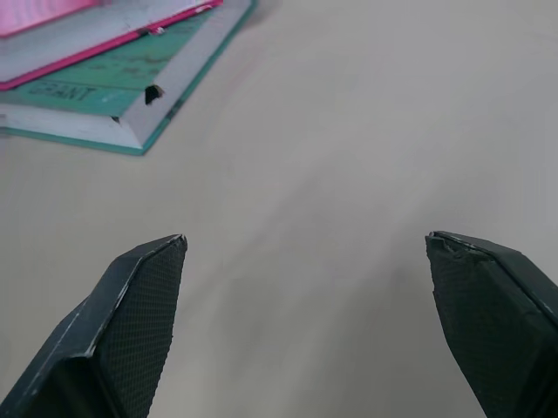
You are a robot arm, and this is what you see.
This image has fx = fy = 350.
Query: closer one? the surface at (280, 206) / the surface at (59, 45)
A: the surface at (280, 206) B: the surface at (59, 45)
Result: A: the surface at (280, 206)
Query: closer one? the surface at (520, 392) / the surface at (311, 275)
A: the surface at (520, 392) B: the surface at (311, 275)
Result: A: the surface at (520, 392)
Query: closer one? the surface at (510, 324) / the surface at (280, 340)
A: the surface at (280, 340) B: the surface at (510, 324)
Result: B: the surface at (510, 324)
